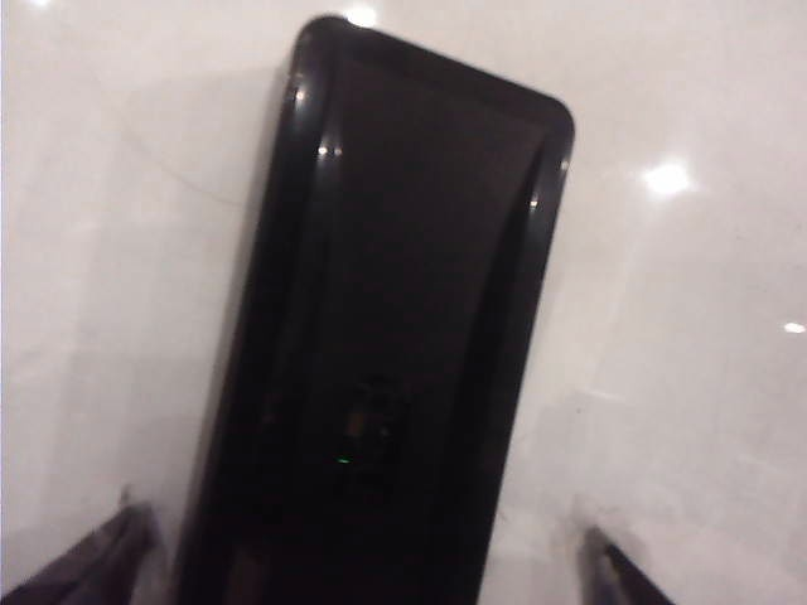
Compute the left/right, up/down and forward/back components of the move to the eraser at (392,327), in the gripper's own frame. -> right: 0.2 inches, then up: 1.0 inches, then forward: 0.9 inches
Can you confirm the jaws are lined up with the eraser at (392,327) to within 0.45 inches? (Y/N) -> N
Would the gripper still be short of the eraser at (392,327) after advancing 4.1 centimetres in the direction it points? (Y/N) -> N
